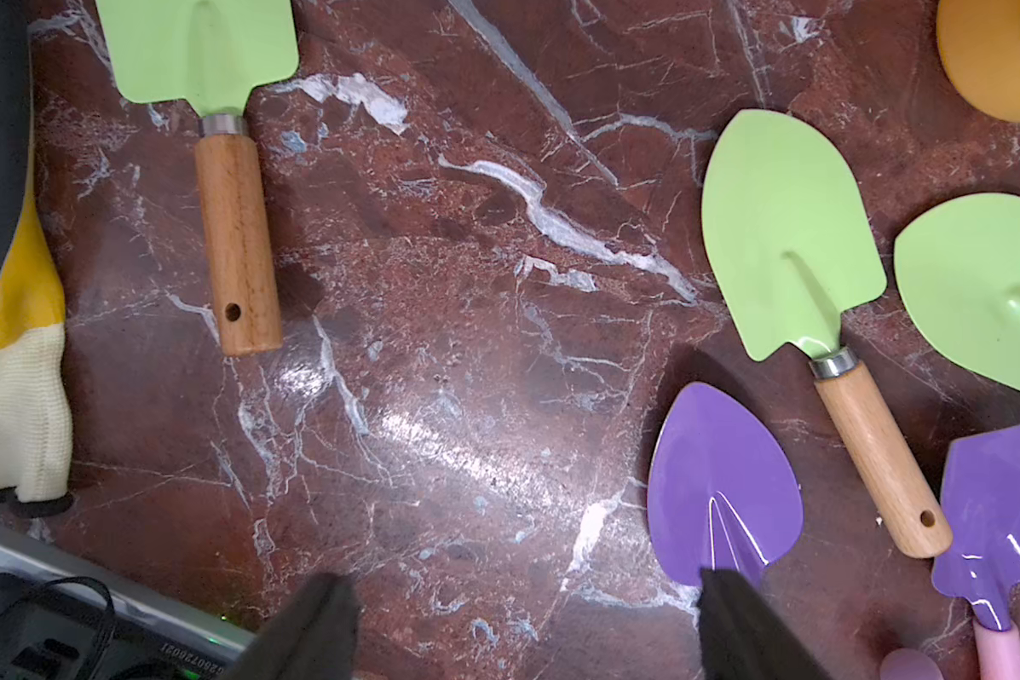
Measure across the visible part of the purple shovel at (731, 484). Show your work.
True span ≈ 7.0 cm
Endpoints: (648, 484), (798, 484)
Span in pixels = 798 - 648 = 150 px
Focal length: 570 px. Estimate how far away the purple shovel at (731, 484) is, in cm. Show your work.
Depth = focal length · true span / span in pixels = 570 · 7.0 / 150 = 26.6 cm
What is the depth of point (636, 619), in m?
0.280
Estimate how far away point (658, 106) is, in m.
0.244
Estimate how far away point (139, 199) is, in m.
0.241
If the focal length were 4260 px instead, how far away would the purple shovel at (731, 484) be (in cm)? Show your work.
Depth = focal length · true span / span in pixels = 4260 · 7.0 / 150 = 198.8 cm
